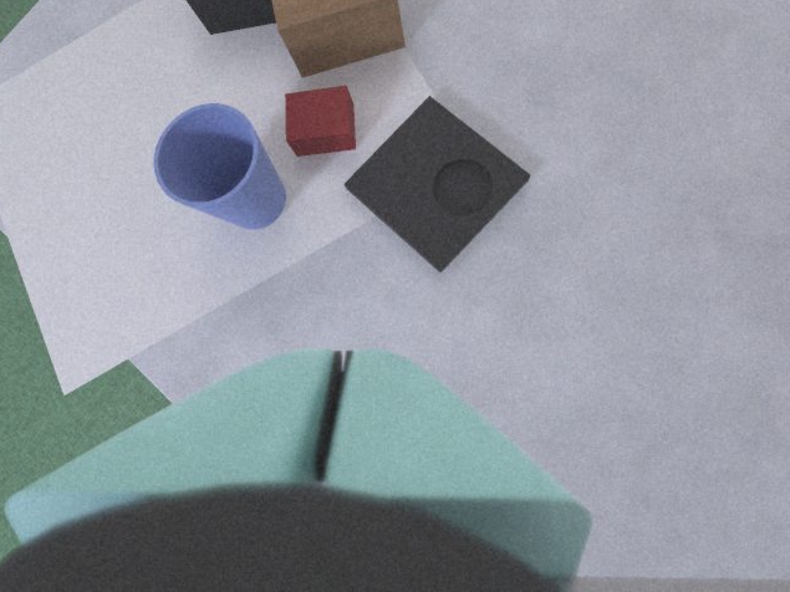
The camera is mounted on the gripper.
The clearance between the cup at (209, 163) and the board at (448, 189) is 4.7 cm.
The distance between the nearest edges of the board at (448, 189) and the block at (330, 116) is 1.8 cm.
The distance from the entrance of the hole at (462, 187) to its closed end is 0.7 cm.
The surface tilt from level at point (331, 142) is 90 deg.
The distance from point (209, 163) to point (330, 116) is 9.5 cm.
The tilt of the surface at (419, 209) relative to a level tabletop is 0 deg.
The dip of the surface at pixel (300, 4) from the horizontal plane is 0 deg.
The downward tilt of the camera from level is 77 deg.
